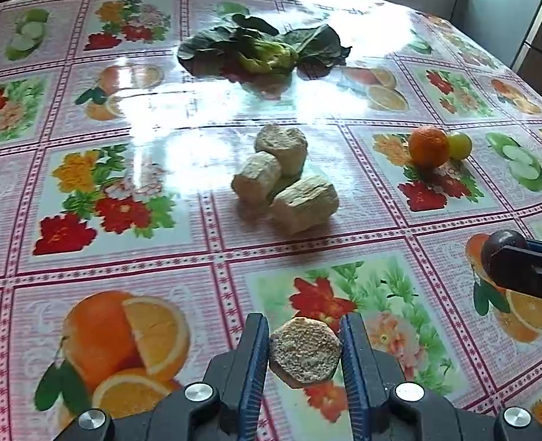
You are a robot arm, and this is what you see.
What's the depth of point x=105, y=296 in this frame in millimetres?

about 167 mm

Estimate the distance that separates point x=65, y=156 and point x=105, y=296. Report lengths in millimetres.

about 123 mm

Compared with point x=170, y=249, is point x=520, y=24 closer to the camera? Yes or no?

no

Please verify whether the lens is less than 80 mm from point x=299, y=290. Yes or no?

no

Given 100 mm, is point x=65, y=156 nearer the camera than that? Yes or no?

no

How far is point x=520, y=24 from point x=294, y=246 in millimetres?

about 1545 mm

